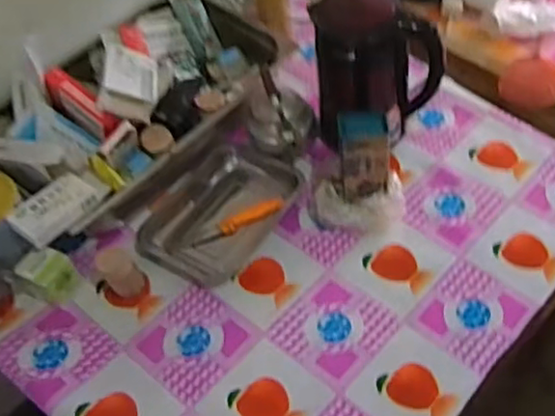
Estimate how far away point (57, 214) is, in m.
0.947
